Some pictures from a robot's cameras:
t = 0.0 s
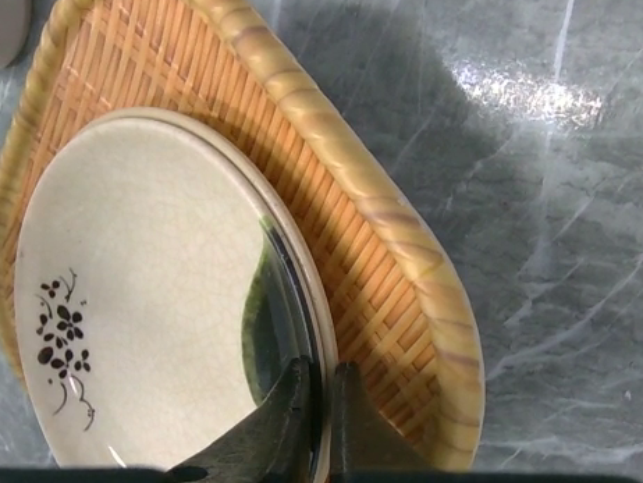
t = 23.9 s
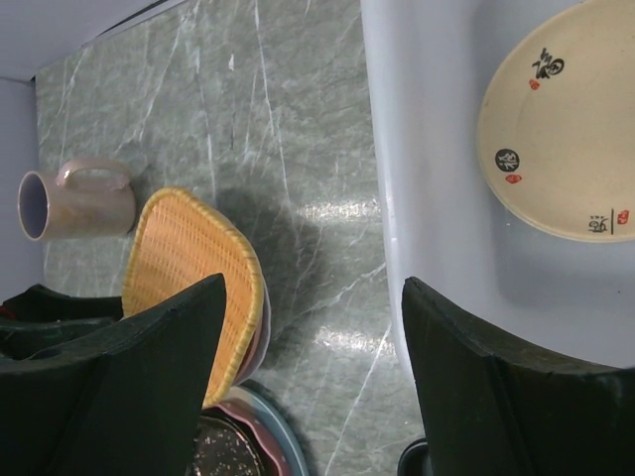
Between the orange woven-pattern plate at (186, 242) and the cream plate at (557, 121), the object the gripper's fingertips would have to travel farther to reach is the orange woven-pattern plate.
